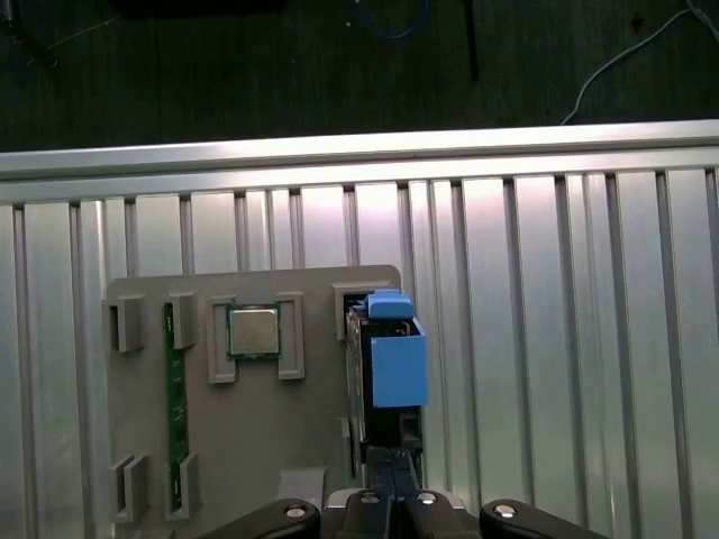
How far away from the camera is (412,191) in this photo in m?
0.327

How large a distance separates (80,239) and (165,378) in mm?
124

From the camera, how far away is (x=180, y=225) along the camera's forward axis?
319mm

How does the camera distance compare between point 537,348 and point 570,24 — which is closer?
point 537,348

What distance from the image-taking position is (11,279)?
311 mm

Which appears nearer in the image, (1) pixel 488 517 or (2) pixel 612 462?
(1) pixel 488 517

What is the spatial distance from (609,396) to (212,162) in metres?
0.339

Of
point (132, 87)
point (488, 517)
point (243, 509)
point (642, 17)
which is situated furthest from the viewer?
point (642, 17)

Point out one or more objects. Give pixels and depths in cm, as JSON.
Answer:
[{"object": "grey fixture", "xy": [280, 450], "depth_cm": 30.9}, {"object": "small square chip", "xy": [254, 332], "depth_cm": 29.8}, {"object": "disk", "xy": [396, 356], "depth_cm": 16.3}, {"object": "green memory strip", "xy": [174, 386], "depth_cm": 29.0}]

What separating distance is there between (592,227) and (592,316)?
0.067 metres

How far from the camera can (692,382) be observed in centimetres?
33.1

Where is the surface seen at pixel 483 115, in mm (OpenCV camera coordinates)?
(327, -421, 1168)

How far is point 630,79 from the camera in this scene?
3.935 feet

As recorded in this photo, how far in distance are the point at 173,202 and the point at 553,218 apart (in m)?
0.279

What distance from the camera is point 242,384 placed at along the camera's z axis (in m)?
0.309

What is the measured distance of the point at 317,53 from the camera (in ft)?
3.779

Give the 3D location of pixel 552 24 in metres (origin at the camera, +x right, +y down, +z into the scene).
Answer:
(0.522, -0.680, 1.193)

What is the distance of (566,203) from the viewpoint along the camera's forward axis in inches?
13.16
